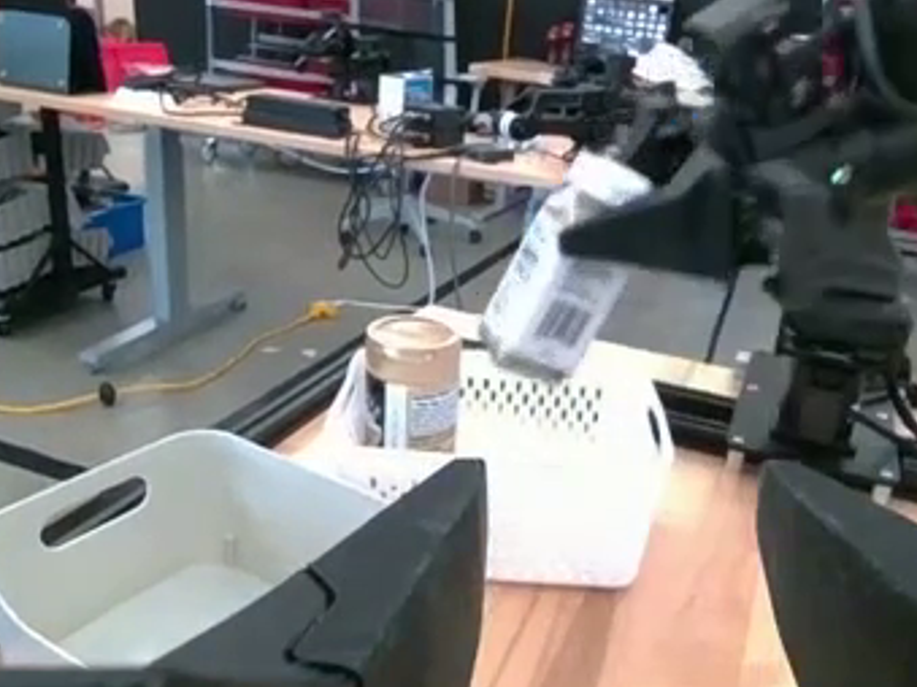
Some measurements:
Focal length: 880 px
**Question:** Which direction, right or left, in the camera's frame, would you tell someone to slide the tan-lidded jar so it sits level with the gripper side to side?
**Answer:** Right

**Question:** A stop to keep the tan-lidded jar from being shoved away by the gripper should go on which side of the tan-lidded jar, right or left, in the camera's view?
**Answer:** Left

